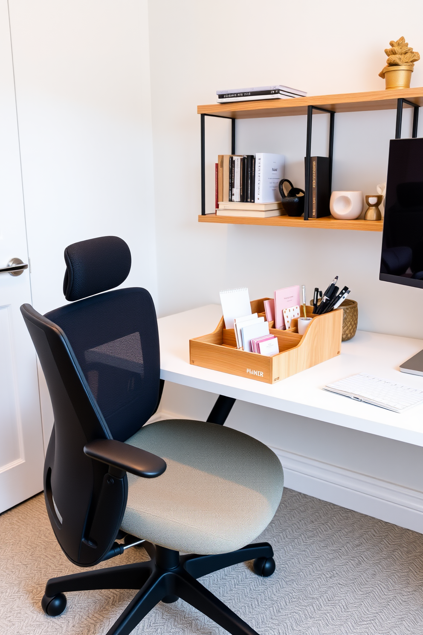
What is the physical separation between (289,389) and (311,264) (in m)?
0.81

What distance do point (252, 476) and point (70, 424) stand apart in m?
0.50

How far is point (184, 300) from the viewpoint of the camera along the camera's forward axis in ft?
8.20

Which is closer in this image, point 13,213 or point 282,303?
point 282,303

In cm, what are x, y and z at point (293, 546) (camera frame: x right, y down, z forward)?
(29, 81, 191)

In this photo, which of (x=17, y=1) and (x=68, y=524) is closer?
(x=68, y=524)

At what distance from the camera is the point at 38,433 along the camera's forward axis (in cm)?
217

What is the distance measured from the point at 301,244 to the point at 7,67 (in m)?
1.22

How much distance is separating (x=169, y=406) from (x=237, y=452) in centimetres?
121

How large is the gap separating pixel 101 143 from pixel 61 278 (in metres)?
0.59

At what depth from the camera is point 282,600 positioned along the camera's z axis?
167 cm

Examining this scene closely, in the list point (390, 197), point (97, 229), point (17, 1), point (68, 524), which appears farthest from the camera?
point (97, 229)

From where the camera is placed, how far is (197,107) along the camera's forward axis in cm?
195

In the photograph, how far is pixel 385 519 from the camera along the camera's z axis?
6.71ft

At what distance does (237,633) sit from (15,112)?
5.86 ft

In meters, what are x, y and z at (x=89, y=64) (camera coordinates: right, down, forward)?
(-0.48, -1.00, 2.13)

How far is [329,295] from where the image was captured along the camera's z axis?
1.67 meters

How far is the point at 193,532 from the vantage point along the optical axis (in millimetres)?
1207

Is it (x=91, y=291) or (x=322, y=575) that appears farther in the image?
(x=322, y=575)

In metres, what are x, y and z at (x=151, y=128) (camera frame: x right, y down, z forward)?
(-0.27, -0.86, 2.45)

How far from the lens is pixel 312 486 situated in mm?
2223

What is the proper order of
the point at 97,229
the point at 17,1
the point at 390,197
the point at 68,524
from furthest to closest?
the point at 97,229
the point at 17,1
the point at 390,197
the point at 68,524

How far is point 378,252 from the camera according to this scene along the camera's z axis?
1907 millimetres
